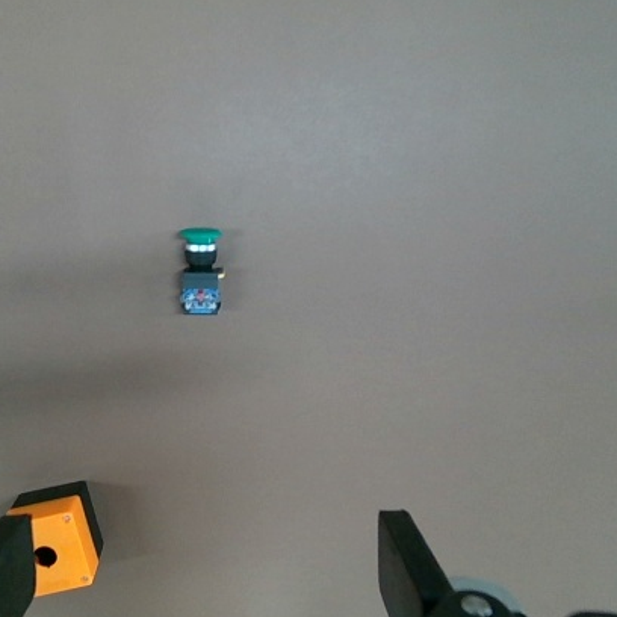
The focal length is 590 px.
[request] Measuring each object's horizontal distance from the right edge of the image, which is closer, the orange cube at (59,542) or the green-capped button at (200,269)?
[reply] the green-capped button
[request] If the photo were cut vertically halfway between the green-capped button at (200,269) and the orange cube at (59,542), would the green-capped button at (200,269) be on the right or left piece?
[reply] right
